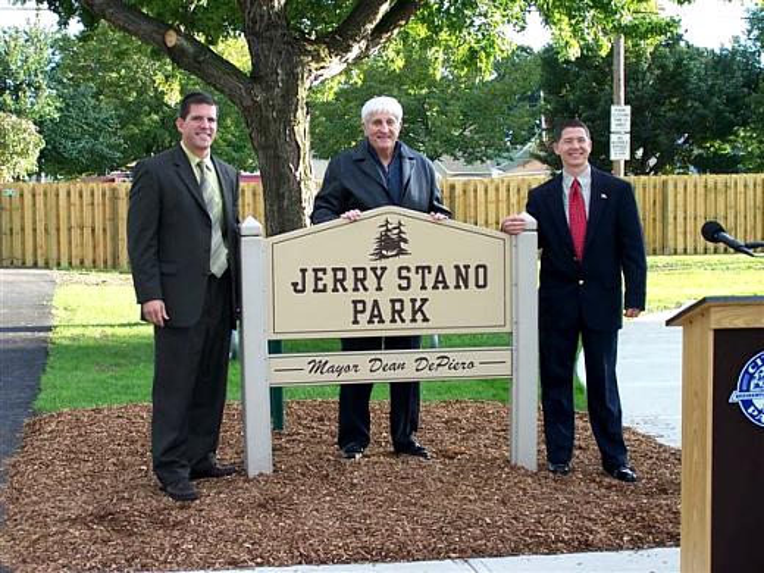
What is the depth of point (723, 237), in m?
4.66
